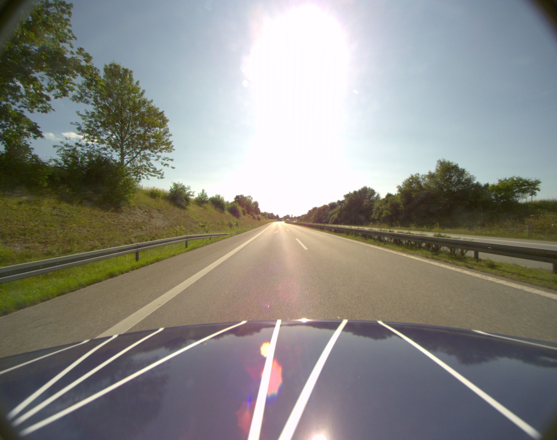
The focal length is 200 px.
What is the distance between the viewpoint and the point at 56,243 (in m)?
8.37

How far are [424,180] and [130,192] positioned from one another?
42.7 m

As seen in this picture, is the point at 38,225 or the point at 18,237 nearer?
the point at 18,237

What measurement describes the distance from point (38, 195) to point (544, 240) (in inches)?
1293

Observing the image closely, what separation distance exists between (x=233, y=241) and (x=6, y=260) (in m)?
10.6

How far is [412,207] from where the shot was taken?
34556 mm

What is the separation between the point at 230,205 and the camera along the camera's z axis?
58474 millimetres

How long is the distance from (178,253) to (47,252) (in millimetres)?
4636

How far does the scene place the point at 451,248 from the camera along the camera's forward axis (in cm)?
671

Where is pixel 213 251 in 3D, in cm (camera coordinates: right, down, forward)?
(-368, 163, 1086)

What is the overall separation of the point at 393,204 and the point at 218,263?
4100 cm

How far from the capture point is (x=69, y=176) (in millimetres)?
13597

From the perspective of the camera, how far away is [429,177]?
31983 millimetres

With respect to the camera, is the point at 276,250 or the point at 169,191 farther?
the point at 169,191

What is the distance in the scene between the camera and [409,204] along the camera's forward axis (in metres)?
36.0

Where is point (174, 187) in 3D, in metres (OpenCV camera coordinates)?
(-14.37, -4.78, 26.72)

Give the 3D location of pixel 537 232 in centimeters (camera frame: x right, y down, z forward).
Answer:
(2264, 88, 1716)

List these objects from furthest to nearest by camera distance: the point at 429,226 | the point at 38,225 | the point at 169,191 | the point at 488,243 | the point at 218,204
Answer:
the point at 218,204
the point at 429,226
the point at 169,191
the point at 488,243
the point at 38,225

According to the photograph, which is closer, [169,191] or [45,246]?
[45,246]

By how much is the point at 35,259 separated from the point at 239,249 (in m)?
7.86

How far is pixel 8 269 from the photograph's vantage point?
20.5ft

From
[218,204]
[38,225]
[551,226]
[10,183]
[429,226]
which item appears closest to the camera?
[38,225]

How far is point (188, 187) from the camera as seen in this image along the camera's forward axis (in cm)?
2894
